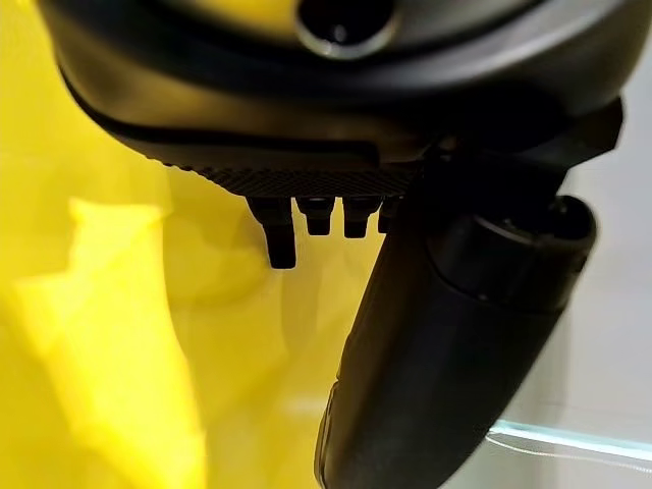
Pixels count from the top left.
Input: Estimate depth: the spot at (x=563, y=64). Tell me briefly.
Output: Estimated at 0.045 metres.
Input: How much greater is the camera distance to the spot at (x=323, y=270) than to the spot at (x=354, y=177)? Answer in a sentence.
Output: It's 0.151 metres farther away.
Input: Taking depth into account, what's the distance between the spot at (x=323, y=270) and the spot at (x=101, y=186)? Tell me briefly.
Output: Just about 0.137 metres.
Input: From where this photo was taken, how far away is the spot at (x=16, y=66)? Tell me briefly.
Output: 0.085 metres.
